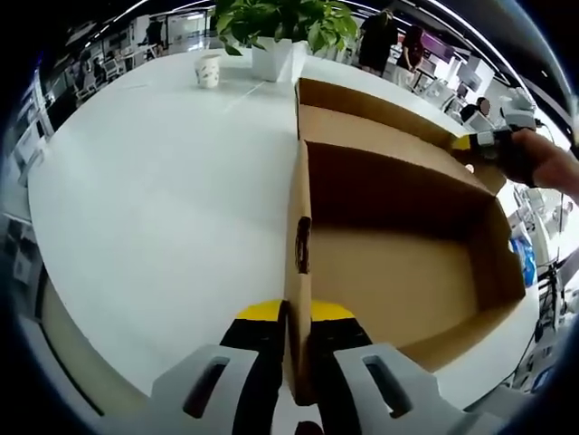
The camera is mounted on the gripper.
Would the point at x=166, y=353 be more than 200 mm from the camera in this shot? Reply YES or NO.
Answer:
NO.
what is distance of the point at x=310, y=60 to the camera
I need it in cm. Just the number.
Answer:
64.8
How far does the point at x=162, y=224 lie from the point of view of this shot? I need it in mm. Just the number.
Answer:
168
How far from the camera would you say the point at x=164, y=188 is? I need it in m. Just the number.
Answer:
0.192
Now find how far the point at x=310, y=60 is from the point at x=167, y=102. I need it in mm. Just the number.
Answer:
661
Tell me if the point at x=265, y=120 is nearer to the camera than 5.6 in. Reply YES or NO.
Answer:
NO.
